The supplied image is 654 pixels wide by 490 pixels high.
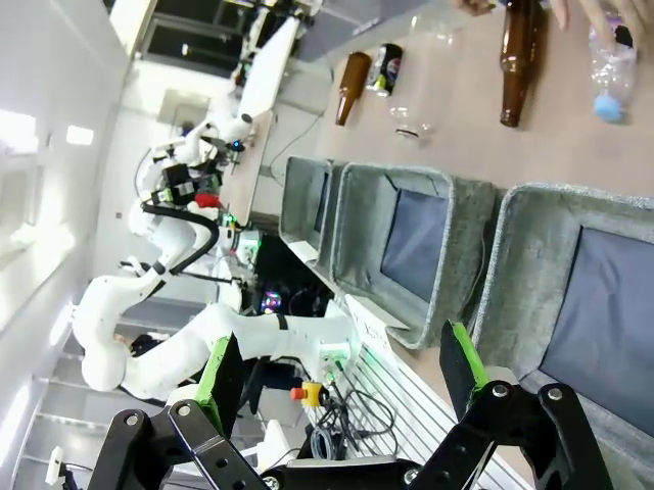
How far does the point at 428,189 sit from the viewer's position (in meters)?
0.571

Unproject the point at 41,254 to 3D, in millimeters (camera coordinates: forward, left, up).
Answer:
(3033, 2962, -23)

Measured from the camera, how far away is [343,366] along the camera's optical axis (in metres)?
0.993

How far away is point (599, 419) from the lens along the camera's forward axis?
267 millimetres

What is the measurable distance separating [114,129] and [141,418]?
5683 millimetres

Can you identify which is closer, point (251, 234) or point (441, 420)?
point (441, 420)

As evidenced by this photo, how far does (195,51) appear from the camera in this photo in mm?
4606

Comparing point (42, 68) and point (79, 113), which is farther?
point (79, 113)

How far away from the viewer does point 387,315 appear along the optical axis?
0.554m

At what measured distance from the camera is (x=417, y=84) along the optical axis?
2.144 ft

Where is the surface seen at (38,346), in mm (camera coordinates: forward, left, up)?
(2958, 3035, -987)

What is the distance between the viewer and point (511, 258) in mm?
343

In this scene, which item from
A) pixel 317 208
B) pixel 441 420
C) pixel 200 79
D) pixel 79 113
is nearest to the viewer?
pixel 441 420

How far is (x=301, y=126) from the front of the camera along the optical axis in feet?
7.179

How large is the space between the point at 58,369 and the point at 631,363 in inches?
178.14

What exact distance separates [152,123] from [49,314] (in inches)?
118.55

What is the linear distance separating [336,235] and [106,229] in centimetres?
541.8

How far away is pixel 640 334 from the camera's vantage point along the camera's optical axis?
25.2 centimetres

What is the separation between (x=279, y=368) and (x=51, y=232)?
9.650 ft

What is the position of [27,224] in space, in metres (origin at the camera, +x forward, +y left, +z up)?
(2.649, 2.808, 0.266)

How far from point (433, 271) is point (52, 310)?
4.393 meters

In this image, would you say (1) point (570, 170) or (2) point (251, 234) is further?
(2) point (251, 234)

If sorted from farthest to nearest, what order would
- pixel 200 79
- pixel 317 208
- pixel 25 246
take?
pixel 200 79, pixel 25 246, pixel 317 208
